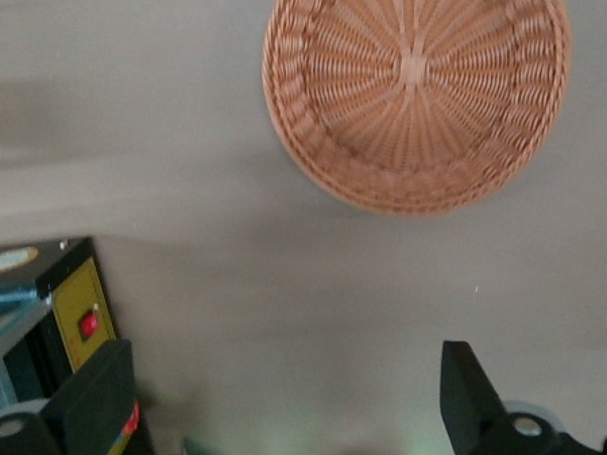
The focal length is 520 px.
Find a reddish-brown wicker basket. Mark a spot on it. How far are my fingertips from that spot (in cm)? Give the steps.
Where the fingertips would meet: pixel (291, 349), depth ≈ 16.3 cm
Reddish-brown wicker basket: pixel (417, 49), depth ≈ 53.6 cm
Ahead = object depth - fingertip depth = 53.6 - 16.3 = 37.3 cm
Right of the fingertips ≈ 10.2 cm
Down from the fingertips ≈ -18.8 cm
Total distance = √(ahead² + right² + down²) = √(37.3² + 10.2² + (-18.8)²) = 43.0 cm
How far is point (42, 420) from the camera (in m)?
0.111
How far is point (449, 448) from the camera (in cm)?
69.0
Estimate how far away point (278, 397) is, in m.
0.672
